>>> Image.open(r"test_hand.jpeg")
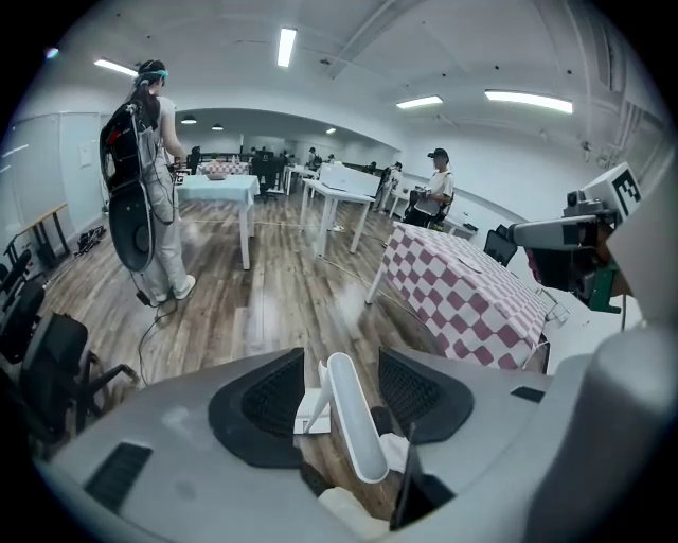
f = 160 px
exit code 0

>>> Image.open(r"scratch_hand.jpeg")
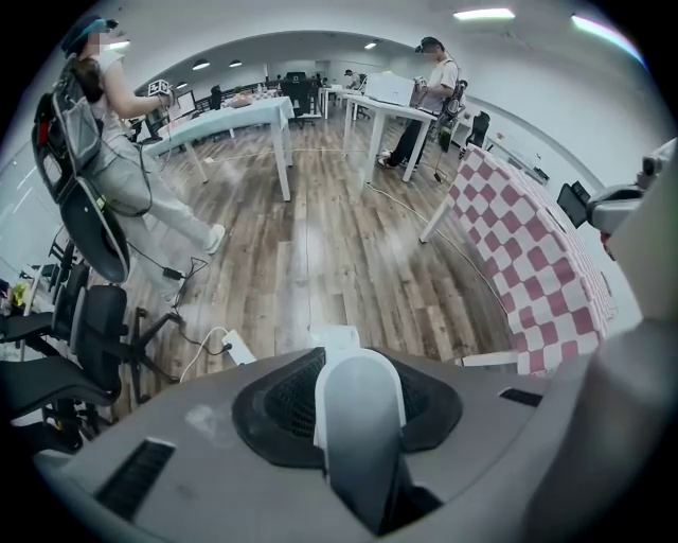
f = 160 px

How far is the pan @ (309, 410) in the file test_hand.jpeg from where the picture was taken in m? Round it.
It's about 0.7 metres away.
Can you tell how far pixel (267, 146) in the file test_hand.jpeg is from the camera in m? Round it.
That's 4.3 metres.
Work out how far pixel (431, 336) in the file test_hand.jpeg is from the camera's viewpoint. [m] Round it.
About 1.3 metres from the camera.
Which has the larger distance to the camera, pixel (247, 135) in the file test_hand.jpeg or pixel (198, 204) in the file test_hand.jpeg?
Farther: pixel (247, 135) in the file test_hand.jpeg
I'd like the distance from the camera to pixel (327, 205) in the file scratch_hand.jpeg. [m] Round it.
The depth is 1.3 metres.
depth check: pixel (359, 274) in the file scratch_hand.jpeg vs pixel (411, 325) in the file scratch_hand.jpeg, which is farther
Pixel (359, 274) in the file scratch_hand.jpeg sits farther back.
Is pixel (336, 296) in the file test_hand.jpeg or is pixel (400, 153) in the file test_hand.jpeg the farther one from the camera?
Pixel (400, 153) in the file test_hand.jpeg sits farther back.
